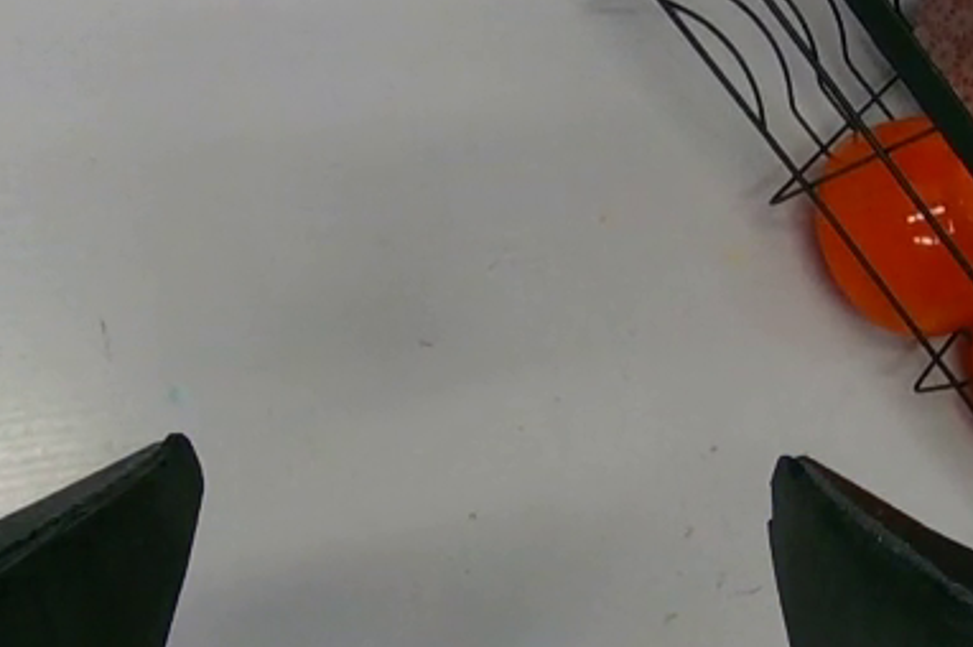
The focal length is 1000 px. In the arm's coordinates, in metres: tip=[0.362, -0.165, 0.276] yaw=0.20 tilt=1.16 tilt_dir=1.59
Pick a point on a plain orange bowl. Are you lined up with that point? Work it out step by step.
Plain orange bowl: pixel (872, 212)
Spot straight below the gripper: (248, 546)
Gap right in the picture ~ 0.262 m
Gap up in the picture ~ 0.157 m
Picture right, in the arm's axes = (cos(yaw), sin(yaw)) = (cos(0.20), sin(0.20)) = (0.980, 0.199)
Picture up, in the arm's axes = (-sin(yaw), cos(yaw)) = (-0.199, 0.980)
Move = gap right * picture right + gap up * picture up = 0.262 * (0.980, 0.199) + 0.157 * (-0.199, 0.980) = (0.226, 0.206) m
Target = tip + move = (0.362, -0.165) + (0.226, 0.206) = (0.588, 0.041) m
Length of the move = sqrt(0.226**2 + 0.206**2) = 0.306 m
Lined up (within 0.02 m)? 0.306 >= 0.02, so no
